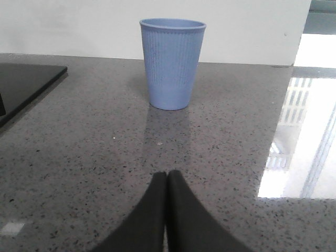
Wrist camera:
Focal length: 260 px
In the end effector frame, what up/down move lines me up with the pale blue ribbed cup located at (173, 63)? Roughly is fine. 28 millimeters up
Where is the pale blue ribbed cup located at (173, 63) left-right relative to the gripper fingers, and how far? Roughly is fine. 6 millimeters right
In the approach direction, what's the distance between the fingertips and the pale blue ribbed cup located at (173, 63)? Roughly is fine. About 204 millimeters
